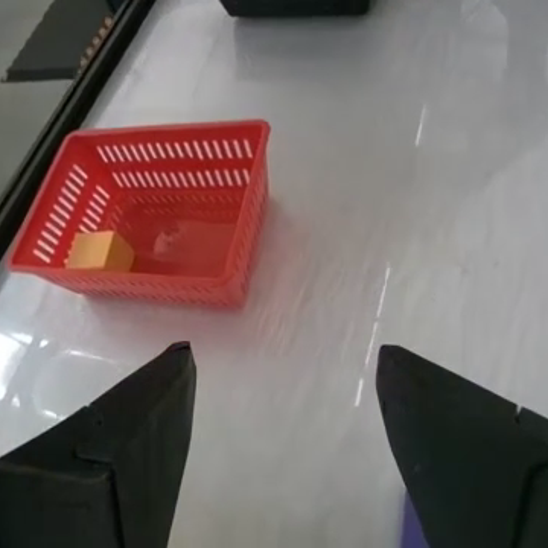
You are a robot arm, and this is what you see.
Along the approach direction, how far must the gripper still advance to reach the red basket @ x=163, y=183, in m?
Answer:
0.254 meters.
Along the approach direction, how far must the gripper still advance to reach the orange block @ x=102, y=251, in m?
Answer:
0.206 meters.
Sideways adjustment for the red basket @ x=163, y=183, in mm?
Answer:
67 millimeters left.
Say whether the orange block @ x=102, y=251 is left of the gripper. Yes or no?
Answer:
Yes.
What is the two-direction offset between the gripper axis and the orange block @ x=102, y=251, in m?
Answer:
0.101 meters left and 0.037 meters down.
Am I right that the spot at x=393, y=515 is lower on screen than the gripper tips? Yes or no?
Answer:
Yes.
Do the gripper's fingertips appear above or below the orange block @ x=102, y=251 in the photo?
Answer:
Below.
